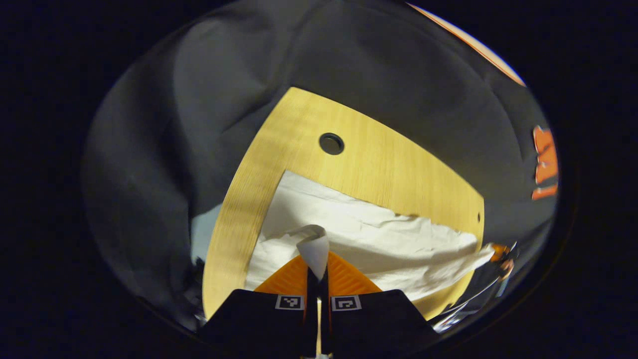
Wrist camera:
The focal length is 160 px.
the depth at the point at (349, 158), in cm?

30.6cm

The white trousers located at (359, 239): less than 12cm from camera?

no

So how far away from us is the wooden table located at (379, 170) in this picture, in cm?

32.1cm

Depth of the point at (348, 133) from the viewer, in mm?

321mm

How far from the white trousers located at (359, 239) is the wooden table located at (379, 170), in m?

0.167m

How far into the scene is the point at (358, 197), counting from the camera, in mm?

291mm

